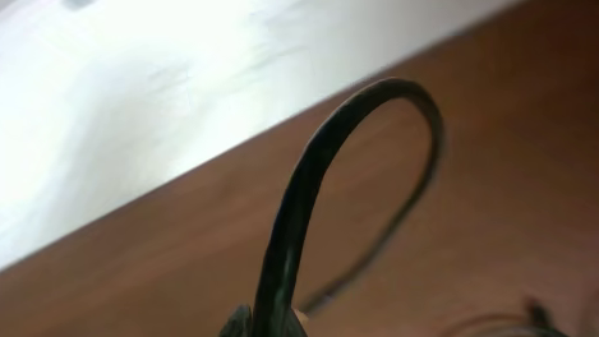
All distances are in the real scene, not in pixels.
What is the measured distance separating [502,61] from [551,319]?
13.25 inches

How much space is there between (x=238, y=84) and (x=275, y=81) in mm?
55

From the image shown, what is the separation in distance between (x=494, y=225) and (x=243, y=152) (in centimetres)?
36.9

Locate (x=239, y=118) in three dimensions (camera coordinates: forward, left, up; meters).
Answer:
(0.621, 0.091, 0.075)

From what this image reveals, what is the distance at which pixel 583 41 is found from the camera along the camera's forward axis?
0.57m

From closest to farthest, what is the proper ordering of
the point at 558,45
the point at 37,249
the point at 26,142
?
the point at 26,142, the point at 558,45, the point at 37,249

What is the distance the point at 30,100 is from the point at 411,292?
19.87 inches

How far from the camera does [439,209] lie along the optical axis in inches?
21.20

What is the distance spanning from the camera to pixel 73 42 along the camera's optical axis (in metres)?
0.42

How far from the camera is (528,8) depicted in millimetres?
616

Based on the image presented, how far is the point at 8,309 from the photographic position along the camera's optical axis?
0.68m

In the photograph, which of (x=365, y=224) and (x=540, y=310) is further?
(x=365, y=224)

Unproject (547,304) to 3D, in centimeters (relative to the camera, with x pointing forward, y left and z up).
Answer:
(46.4, -26.7, -14.8)

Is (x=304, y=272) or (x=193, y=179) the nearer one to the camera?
(x=304, y=272)

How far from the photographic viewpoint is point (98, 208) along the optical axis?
680 mm

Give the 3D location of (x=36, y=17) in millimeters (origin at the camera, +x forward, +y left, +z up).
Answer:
(384, 255, 147)

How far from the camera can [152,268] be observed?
62.8 cm

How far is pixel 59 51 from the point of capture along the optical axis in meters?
0.42

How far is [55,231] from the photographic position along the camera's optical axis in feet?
2.25

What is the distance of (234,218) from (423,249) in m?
0.27

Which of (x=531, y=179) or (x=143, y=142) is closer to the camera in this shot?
(x=531, y=179)

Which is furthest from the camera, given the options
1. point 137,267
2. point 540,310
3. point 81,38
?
point 137,267

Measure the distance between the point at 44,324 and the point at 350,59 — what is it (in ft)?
2.13
